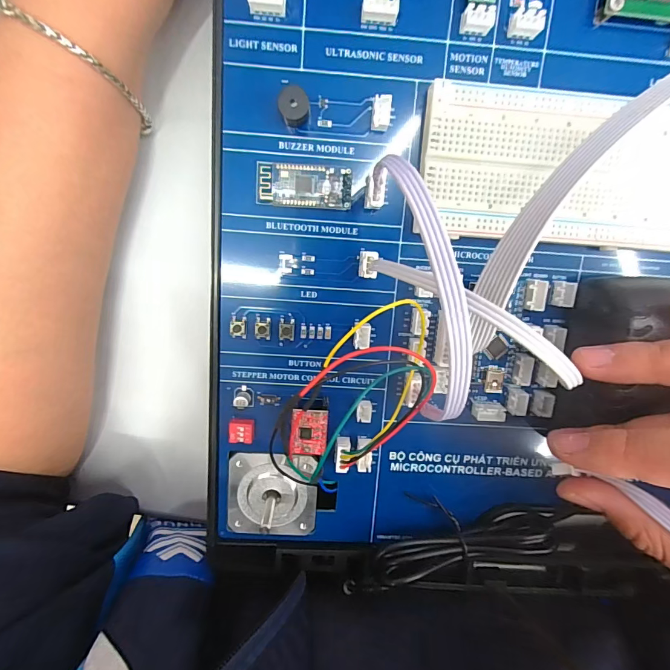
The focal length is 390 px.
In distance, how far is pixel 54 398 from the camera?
0.555 ft

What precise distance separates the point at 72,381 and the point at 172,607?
0.346 feet

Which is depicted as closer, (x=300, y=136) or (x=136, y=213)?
(x=300, y=136)

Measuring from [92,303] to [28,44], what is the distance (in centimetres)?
9.6

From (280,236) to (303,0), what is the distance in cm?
8.5

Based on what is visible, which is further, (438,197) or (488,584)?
(488,584)

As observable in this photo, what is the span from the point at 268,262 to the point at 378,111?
7.2 centimetres

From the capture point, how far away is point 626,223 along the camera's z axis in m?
0.16

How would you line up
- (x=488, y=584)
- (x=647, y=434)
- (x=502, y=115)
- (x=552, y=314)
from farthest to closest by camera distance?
(x=488, y=584)
(x=552, y=314)
(x=502, y=115)
(x=647, y=434)

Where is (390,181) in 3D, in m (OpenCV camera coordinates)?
(0.023, -0.063, 0.160)

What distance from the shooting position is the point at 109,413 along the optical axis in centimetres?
21.6

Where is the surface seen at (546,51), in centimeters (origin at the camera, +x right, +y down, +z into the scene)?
(8.2, -10.9, 15.1)

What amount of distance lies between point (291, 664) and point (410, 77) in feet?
0.77

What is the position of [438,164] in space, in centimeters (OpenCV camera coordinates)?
(4.0, -6.5, 15.1)

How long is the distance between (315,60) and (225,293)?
97 mm

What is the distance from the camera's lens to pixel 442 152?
150 millimetres

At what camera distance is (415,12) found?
146 millimetres

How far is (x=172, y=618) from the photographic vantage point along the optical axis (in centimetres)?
15.6

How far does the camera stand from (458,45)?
0.15 metres

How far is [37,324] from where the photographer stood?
0.501ft

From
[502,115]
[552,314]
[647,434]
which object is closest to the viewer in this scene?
[647,434]

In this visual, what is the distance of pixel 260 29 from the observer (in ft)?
0.48

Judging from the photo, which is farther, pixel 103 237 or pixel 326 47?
pixel 103 237
